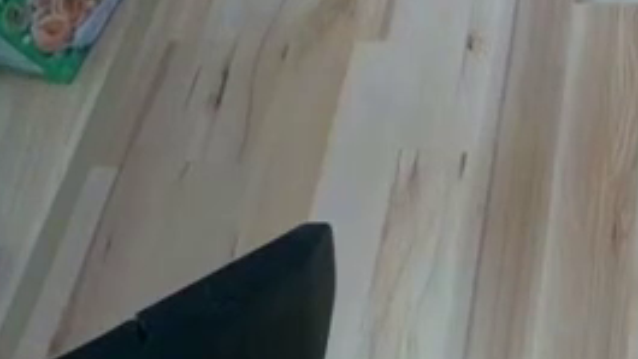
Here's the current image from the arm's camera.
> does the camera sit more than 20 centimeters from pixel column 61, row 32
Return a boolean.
True
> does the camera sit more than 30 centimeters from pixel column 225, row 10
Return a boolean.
True
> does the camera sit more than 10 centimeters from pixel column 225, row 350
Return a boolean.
False
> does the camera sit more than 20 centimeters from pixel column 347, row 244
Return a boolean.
True
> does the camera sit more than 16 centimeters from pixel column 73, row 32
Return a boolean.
True
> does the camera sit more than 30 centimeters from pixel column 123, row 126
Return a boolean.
True
